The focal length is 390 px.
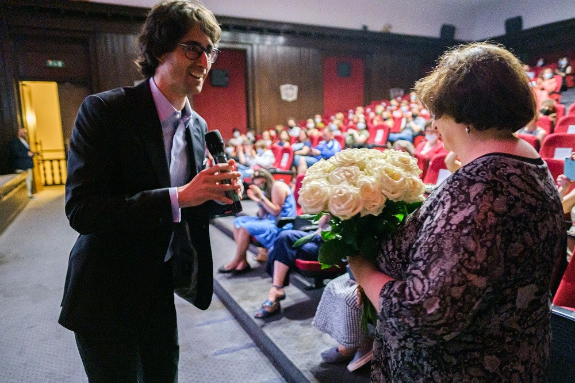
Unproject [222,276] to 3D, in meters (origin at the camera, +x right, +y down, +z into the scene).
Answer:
(-0.56, 0.73, 3.32)

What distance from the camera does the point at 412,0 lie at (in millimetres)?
12383

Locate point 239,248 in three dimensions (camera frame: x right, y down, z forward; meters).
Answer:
(-0.42, 0.50, 3.39)

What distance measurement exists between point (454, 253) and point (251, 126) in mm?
10225

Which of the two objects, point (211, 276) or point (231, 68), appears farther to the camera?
point (231, 68)

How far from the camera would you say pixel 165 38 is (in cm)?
108

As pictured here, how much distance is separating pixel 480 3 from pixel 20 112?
14147 millimetres

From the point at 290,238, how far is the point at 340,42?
33.6 ft

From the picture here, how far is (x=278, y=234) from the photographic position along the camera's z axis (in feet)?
9.43

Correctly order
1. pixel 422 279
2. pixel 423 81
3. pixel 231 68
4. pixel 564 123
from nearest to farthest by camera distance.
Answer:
pixel 422 279 → pixel 423 81 → pixel 564 123 → pixel 231 68

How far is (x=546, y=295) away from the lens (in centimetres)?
81

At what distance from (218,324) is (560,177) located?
96.4 inches

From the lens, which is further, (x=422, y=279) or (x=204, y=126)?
(x=204, y=126)

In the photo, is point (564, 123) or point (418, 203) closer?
point (418, 203)

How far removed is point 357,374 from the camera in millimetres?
1949

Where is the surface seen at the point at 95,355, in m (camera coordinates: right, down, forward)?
(-0.51, 0.44, 1.03)

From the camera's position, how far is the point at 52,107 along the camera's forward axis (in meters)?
10.2

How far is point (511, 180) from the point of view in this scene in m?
0.71

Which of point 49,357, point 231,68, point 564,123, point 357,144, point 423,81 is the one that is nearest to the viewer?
point 423,81

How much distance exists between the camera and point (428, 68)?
1282 centimetres

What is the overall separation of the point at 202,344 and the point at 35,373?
0.89 metres

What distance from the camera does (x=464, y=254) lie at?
69 cm

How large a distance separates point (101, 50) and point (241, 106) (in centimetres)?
371
